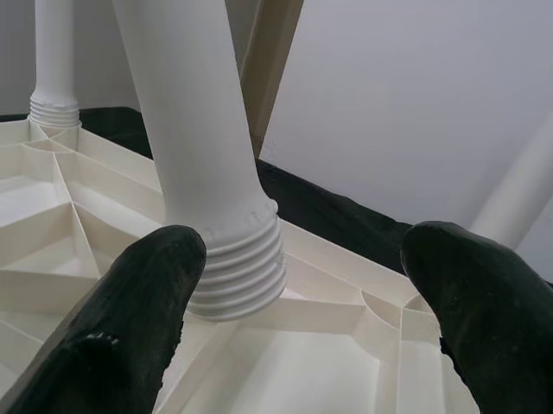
Is the spot at 416,123 at a shallower depth than the spot at 171,308? (Y/N) -> N
Please report the distance between the lens and the spot at 486,320. Measure in mm. Tell me briefly. -> 67 mm.
Tell me the distance from the camera to the spot at 465,261. Measure in mm. Tell me briefly. -> Maybe 76 mm.
